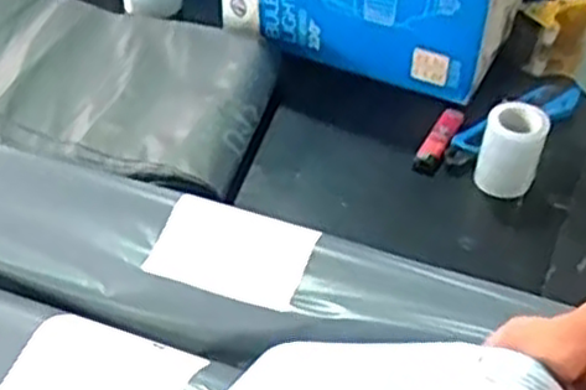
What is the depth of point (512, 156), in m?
0.724
